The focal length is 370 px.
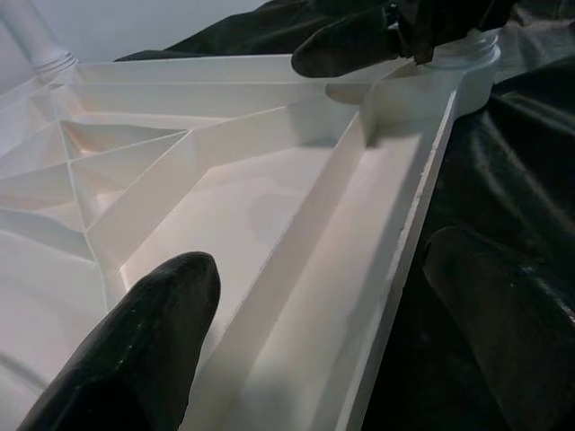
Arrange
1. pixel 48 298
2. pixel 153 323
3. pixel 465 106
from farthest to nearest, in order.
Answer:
pixel 465 106
pixel 48 298
pixel 153 323

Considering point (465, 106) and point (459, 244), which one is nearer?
point (459, 244)

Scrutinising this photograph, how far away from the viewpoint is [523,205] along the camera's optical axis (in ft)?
0.593

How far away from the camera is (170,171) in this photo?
0.732 feet

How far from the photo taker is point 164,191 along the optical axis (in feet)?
0.719

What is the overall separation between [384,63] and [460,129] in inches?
2.49

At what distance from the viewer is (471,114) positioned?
23.6 centimetres

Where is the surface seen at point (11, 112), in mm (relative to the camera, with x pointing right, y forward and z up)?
(-276, 354, 102)

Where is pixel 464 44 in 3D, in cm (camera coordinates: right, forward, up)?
(9.8, 20.5, 9.8)

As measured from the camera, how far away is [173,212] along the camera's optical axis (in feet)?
0.730

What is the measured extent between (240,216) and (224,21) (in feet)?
1.367

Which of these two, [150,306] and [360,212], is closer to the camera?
[150,306]

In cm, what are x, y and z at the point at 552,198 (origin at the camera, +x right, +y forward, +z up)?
(12.9, 17.9, 0.9)

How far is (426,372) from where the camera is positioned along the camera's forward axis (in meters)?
0.130

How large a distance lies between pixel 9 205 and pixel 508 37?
1.294ft

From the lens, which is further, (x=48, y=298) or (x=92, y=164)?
(x=92, y=164)

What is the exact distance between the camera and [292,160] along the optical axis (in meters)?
0.236

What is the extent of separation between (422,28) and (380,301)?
0.146 meters

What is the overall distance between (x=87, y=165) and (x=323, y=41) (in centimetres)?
17.3

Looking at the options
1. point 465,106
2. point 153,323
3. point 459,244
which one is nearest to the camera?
point 153,323

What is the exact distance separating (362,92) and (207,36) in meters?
0.346

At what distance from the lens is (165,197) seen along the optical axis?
22.0 centimetres

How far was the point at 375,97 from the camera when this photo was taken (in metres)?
0.232
